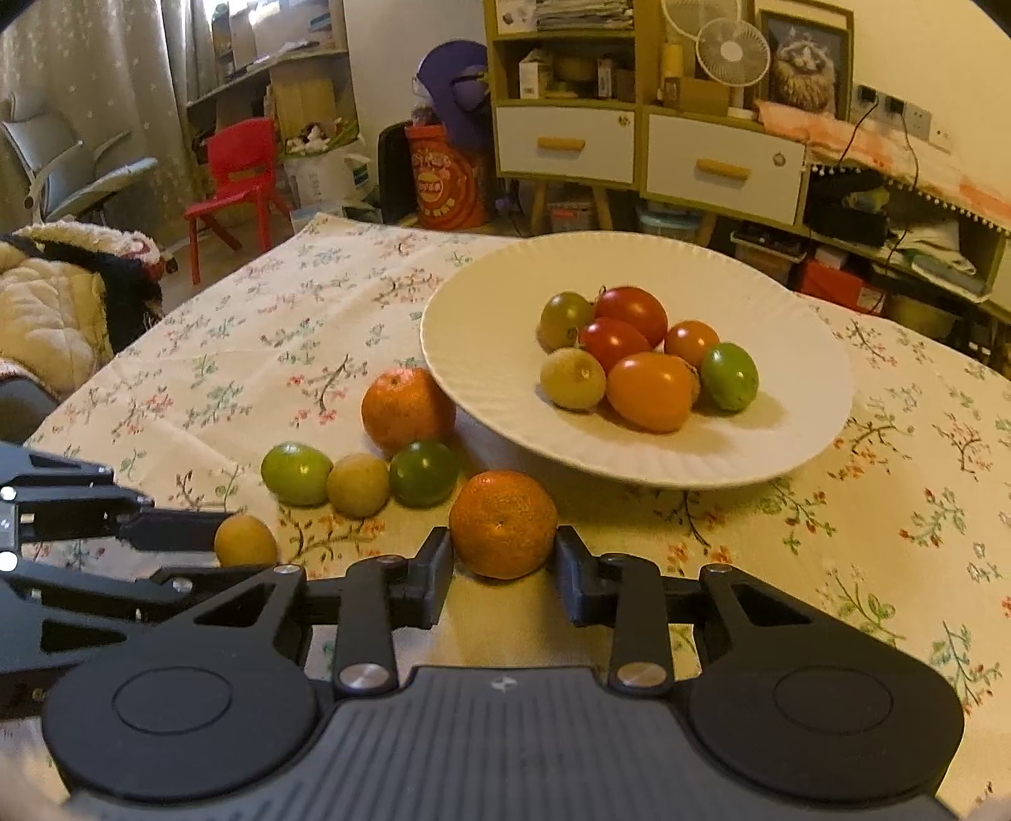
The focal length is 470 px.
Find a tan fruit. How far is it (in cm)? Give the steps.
Position in the image: (357, 485)
Edge pixels: (355, 454), (361, 519)
Apparent span = √((361 − 355)² + (519 − 454)²) = 65 px
Real span ≈ 2.7 cm
Depth = focal length × real span ÷ apparent span = 470 × 2.7 ÷ 65 = 19.5 cm
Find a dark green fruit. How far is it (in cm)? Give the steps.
Position in the image: (424, 474)
Edge pixels: (389, 474), (461, 474)
Apparent span = 461 − 389 = 72 px
Real span ≈ 2.9 cm
Depth = focal length × real span ÷ apparent span = 470 × 2.9 ÷ 72 = 18.9 cm
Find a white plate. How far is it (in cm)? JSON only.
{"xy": [493, 341], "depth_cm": 23.0}
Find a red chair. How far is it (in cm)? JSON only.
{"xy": [237, 171], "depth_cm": 130.3}
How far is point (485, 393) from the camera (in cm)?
18.7
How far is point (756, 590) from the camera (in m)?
0.076
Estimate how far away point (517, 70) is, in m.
0.965
